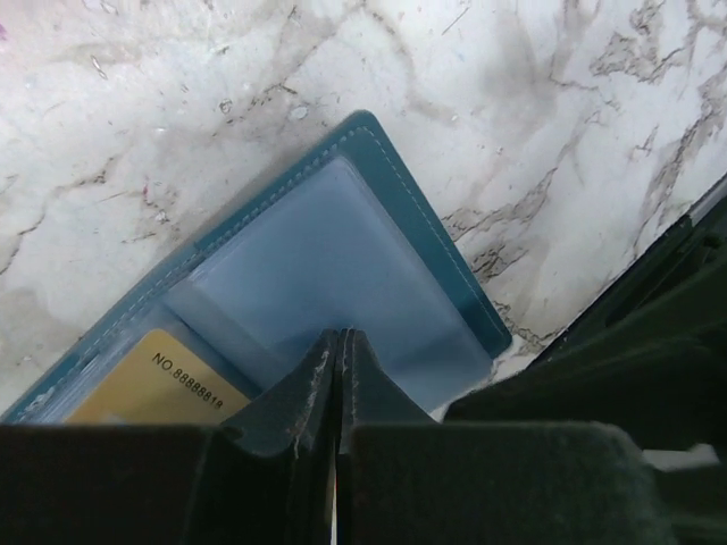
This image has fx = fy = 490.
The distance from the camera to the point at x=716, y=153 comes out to 32.4 cm.
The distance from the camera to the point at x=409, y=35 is 17.1 cm.
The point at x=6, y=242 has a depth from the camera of 11.5 cm.
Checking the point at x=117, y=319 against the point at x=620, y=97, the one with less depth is the point at x=117, y=319.
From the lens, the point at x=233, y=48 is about 13.8 cm away.
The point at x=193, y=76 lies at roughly 13.3 cm from the camera.
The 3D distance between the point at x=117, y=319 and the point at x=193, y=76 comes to 6.8 cm.
